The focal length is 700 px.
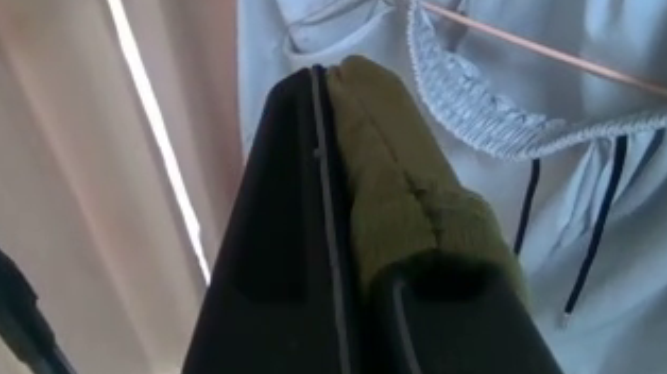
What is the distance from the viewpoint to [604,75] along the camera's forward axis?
1.144 ft

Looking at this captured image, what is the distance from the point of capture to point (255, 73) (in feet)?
1.481

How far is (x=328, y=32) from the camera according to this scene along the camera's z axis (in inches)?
16.73

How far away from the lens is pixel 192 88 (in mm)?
676

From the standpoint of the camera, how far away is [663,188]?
358 mm

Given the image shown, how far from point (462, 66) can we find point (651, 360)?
210mm

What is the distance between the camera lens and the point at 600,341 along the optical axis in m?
0.449

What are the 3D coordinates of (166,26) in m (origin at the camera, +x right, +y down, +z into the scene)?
(-0.152, -0.146, 0.607)

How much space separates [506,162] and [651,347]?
14.4 centimetres

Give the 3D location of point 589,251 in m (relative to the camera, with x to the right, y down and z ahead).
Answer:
(0.139, 0.034, 0.394)

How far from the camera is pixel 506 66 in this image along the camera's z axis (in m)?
0.396

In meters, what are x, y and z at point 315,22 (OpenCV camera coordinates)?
(-0.012, -0.103, 0.423)

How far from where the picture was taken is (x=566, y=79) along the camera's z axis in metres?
0.374

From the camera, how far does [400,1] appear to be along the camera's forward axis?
39.1cm
